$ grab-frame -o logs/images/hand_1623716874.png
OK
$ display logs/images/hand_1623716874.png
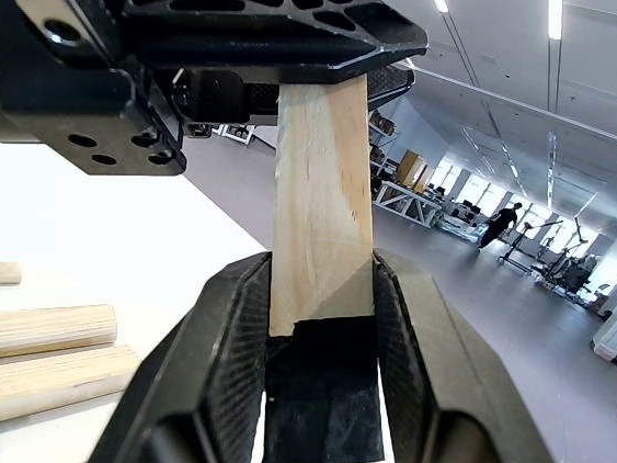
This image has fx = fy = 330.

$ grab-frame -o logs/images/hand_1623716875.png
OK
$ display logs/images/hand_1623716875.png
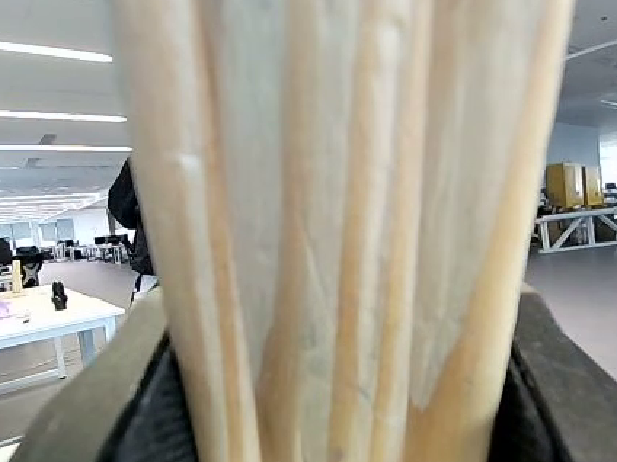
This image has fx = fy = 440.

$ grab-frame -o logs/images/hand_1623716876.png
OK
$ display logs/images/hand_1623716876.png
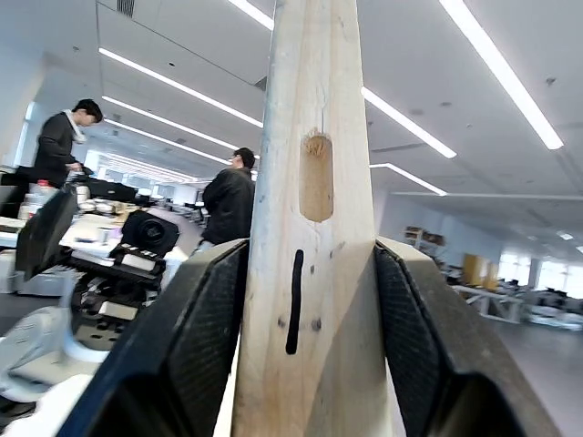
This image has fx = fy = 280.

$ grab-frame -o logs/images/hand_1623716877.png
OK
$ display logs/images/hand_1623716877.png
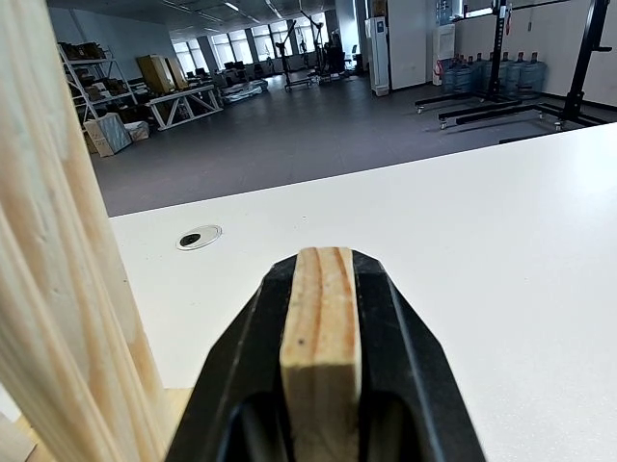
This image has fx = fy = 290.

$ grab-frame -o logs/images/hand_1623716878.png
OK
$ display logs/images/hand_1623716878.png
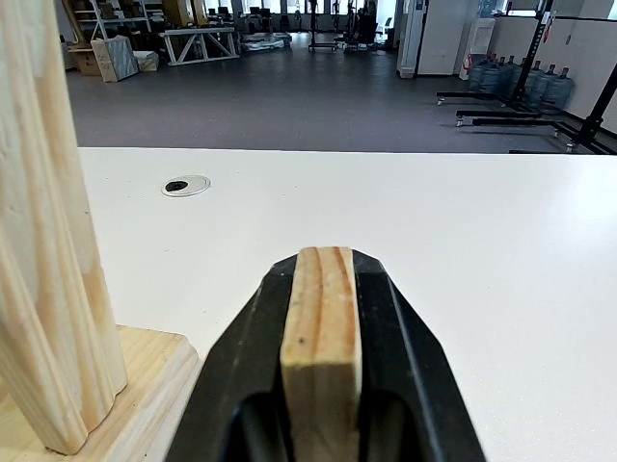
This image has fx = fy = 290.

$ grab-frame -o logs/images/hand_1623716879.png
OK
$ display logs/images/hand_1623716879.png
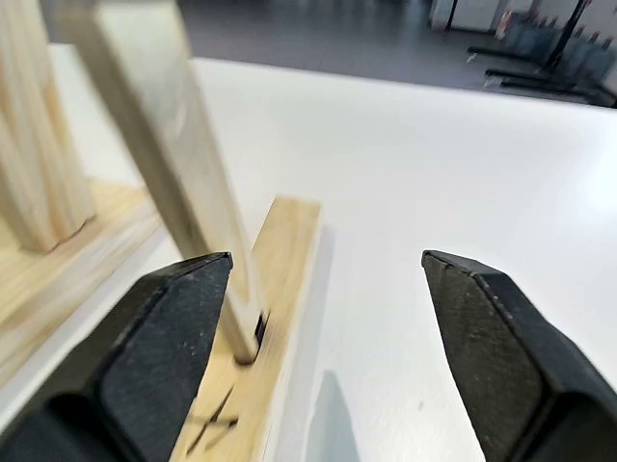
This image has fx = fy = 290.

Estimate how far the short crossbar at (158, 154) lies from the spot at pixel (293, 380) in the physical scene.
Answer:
approx. 114 millimetres
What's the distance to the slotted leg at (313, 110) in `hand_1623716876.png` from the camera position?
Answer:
approx. 104 millimetres
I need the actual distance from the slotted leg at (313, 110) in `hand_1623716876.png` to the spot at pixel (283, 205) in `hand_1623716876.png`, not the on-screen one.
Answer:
approx. 40 millimetres
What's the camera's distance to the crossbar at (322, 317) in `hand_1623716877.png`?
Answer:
approx. 64 millimetres
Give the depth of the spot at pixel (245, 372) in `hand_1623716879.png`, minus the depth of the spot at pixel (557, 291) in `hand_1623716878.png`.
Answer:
-102 millimetres
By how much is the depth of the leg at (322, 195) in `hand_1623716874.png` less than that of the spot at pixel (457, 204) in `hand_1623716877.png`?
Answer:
244 millimetres
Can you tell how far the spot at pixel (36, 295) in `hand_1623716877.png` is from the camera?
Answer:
approx. 75 millimetres
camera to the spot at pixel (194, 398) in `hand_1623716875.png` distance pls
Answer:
approx. 65 millimetres
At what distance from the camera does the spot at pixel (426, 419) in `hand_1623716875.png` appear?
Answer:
approx. 62 millimetres
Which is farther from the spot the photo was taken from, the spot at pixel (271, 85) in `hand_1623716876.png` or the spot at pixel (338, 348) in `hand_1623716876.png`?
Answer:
the spot at pixel (271, 85) in `hand_1623716876.png`
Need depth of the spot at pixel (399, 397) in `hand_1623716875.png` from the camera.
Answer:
approx. 61 millimetres
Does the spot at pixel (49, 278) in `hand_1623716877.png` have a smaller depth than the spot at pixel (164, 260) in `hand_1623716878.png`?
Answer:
yes
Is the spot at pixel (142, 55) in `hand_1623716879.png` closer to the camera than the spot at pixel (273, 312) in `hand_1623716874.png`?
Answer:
yes
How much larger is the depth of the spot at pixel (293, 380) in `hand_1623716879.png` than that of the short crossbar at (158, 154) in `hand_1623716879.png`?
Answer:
approx. 69 millimetres
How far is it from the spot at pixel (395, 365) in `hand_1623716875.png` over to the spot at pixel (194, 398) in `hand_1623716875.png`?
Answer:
approx. 30 millimetres
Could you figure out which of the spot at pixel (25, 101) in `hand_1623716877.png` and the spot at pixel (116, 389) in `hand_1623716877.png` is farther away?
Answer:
the spot at pixel (116, 389) in `hand_1623716877.png`
